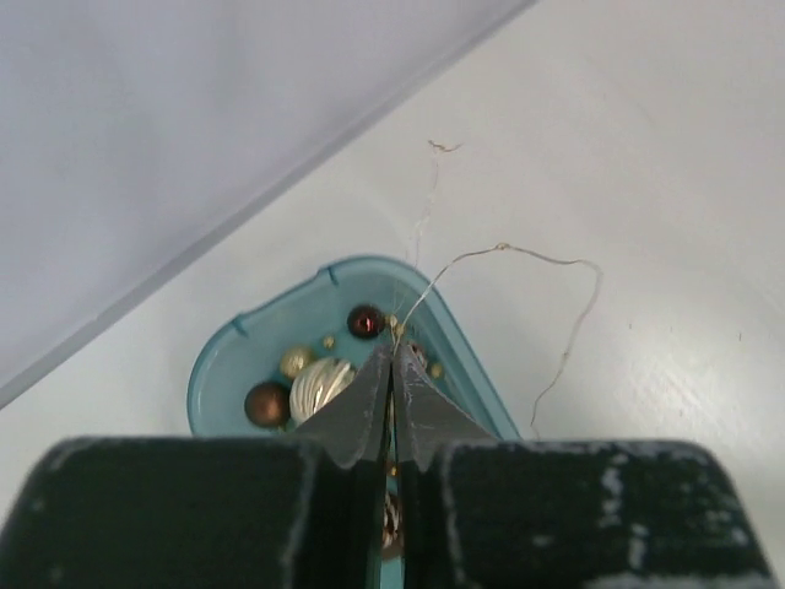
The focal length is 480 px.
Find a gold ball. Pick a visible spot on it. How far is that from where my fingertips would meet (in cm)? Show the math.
Where the fingertips would meet: at (390, 355), depth ≈ 14.9 cm
Gold ball: at (298, 356), depth ≈ 46.5 cm
Ahead = object depth - fingertip depth = 46.5 - 14.9 = 31.6 cm
Right of the fingertips ≈ -9.3 cm
Down from the fingertips ≈ 3.9 cm
Total distance = √(ahead² + right² + down²) = √(31.6² + (-9.3)² + 3.9²) = 33.2 cm
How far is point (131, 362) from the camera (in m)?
0.539
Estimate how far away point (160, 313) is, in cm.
54.6
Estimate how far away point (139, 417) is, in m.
0.523
